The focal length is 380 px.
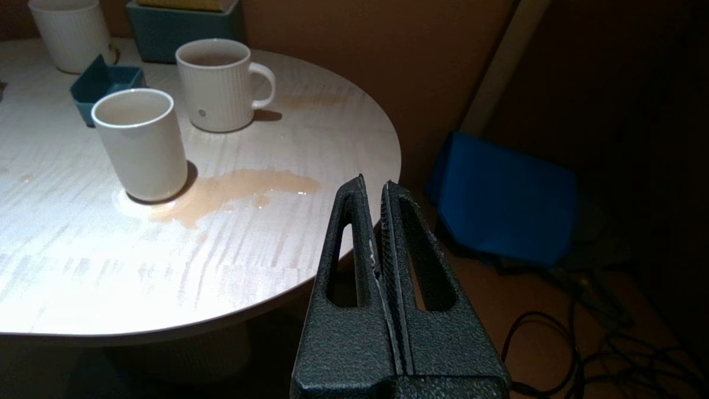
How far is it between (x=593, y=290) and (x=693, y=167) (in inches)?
10.85

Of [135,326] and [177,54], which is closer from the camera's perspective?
[135,326]

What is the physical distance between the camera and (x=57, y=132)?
1.593 ft

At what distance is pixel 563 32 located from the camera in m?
0.71

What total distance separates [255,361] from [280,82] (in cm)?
60.2

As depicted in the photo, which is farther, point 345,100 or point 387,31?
point 387,31

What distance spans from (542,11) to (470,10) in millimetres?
128

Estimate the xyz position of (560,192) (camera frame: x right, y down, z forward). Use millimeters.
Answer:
(435, -14, 805)

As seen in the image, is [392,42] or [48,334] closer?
[48,334]

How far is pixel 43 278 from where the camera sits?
0.33m

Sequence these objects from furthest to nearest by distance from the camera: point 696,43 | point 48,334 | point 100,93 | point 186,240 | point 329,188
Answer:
point 696,43, point 100,93, point 329,188, point 186,240, point 48,334

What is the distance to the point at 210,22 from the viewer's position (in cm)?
60.4

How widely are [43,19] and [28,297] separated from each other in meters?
0.45

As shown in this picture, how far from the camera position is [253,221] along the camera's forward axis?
0.41 m

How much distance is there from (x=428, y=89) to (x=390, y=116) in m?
0.10

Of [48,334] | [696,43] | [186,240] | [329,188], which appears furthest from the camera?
[696,43]

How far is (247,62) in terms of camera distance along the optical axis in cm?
47.8

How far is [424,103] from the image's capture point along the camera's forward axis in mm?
856

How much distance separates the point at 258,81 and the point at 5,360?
2.722 ft

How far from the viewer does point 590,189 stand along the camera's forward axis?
836 millimetres

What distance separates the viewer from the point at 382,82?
2.676 ft

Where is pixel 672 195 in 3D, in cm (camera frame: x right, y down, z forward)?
(58.8, -0.7, 70.6)

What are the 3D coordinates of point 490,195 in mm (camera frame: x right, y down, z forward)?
(278, -9, 783)
